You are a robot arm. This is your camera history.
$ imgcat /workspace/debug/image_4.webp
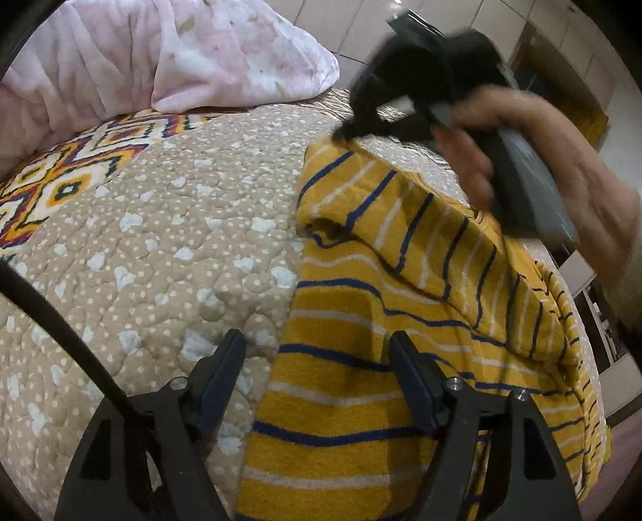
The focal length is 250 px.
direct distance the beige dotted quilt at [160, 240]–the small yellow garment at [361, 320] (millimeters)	126
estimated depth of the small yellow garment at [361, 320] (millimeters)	119
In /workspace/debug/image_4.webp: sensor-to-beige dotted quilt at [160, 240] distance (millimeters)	129
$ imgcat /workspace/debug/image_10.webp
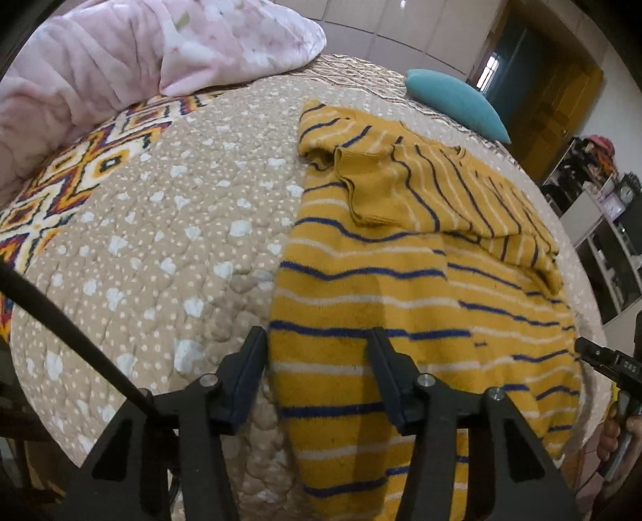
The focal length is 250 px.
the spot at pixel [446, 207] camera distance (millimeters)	201
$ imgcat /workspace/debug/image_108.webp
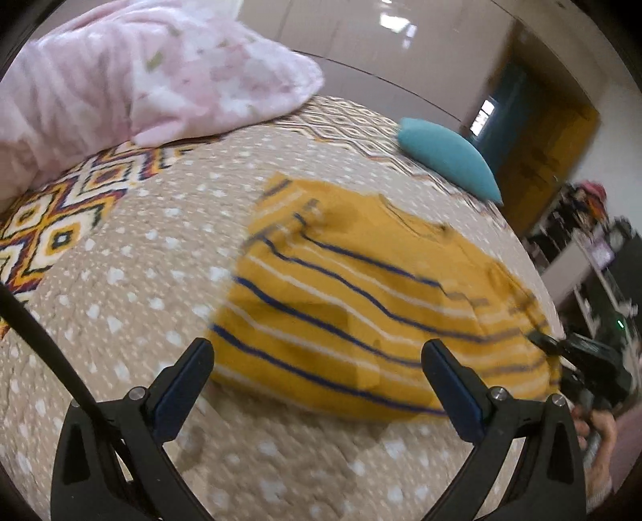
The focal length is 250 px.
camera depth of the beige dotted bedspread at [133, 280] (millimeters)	162
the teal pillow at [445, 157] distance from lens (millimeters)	631
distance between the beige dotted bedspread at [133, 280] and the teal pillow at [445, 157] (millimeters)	805
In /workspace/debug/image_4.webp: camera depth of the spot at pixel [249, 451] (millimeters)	69
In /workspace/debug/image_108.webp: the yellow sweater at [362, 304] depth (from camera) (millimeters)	182
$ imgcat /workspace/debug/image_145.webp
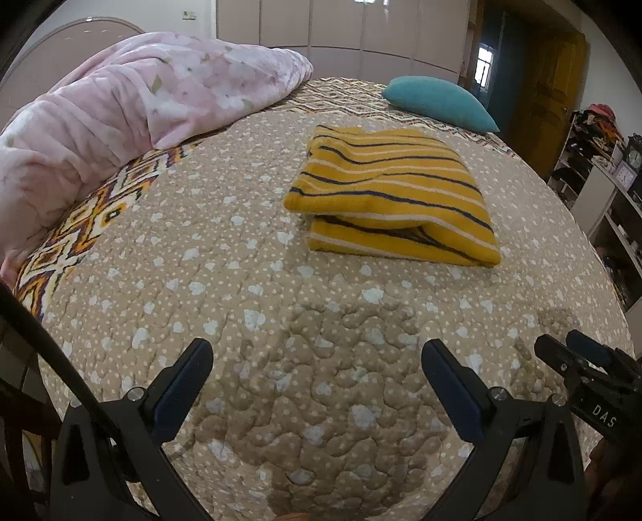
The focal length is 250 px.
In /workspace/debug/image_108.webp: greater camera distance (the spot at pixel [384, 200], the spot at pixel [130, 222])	spot at pixel [384, 200]
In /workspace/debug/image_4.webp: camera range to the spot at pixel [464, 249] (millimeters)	171
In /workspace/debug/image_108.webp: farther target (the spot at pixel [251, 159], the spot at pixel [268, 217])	spot at pixel [251, 159]
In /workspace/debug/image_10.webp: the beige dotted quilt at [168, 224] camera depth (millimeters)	152
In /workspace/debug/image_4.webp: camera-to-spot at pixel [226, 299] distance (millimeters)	122
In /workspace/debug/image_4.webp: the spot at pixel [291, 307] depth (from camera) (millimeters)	129
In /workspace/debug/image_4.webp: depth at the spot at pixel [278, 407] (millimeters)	85
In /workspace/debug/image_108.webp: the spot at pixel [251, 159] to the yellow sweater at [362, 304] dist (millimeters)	292
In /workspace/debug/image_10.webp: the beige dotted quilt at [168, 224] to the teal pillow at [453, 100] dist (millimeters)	855
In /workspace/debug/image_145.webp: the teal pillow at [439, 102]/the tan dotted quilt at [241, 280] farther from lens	teal pillow
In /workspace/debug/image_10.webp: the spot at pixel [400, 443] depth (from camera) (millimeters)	92
